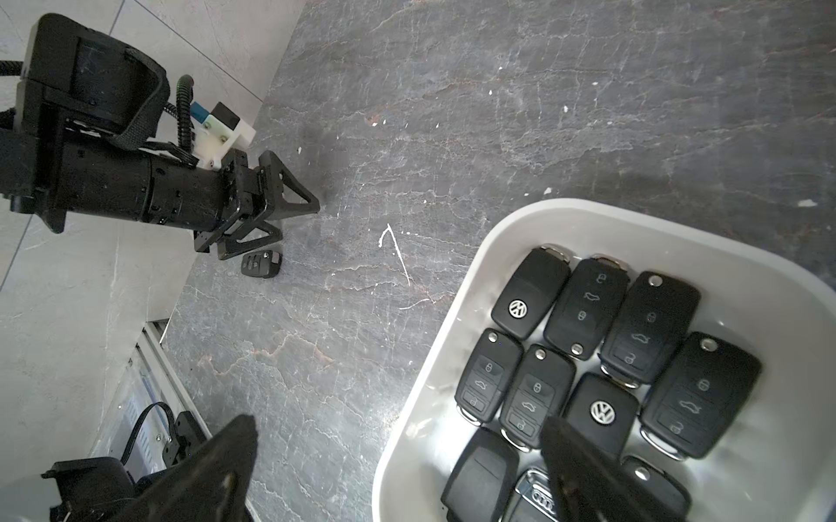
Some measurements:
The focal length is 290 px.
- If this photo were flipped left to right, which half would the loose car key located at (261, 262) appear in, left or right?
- right
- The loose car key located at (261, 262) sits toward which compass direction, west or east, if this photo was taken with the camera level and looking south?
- east
